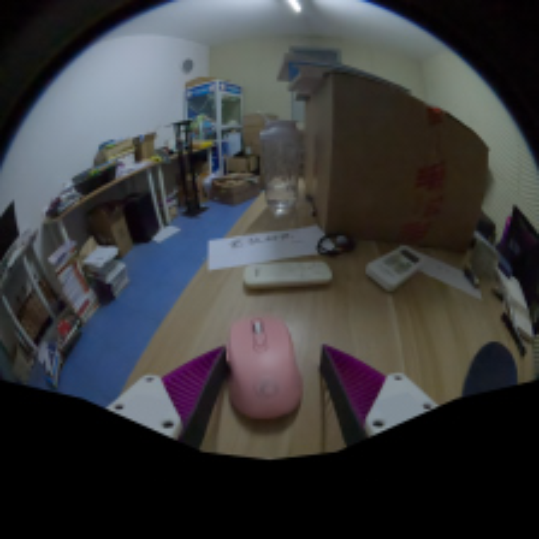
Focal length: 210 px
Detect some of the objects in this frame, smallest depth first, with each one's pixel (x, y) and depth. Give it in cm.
1. dark mouse pad: [193, 388], 9.8 cm
2. pink computer mouse: [265, 381], 13.9 cm
3. white calculator: [391, 270], 28.2 cm
4. large cardboard box: [381, 162], 28.4 cm
5. white remote control: [273, 275], 28.6 cm
6. white paper sign: [268, 246], 36.7 cm
7. clear plastic bottle: [280, 140], 37.3 cm
8. large cardboard box: [116, 150], 142.1 cm
9. large cardboard box: [107, 222], 143.6 cm
10. large cardboard box: [143, 145], 169.6 cm
11. large cardboard box: [234, 188], 238.9 cm
12. large cardboard box: [253, 123], 257.9 cm
13. large cardboard box: [249, 162], 281.6 cm

